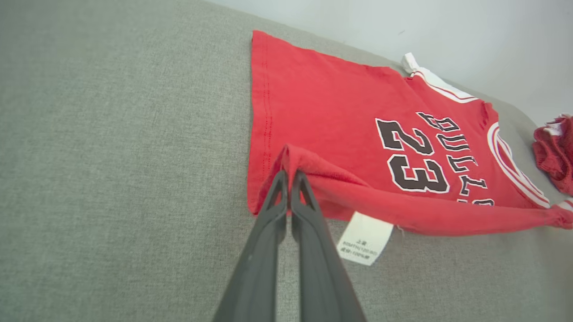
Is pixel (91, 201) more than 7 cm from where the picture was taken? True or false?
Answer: True.
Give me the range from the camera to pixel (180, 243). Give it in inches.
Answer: From the viewpoint of this photo, pixel (180, 243) is 5.4 in away.
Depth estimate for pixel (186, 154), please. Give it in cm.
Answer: Seen from the camera, pixel (186, 154) lies at a depth of 16.2 cm.
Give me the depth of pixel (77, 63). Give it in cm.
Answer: Looking through the camera, pixel (77, 63) is about 17.7 cm away.
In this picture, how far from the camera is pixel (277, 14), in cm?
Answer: The z-distance from the camera to pixel (277, 14) is 44.3 cm.
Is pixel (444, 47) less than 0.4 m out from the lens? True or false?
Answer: False.
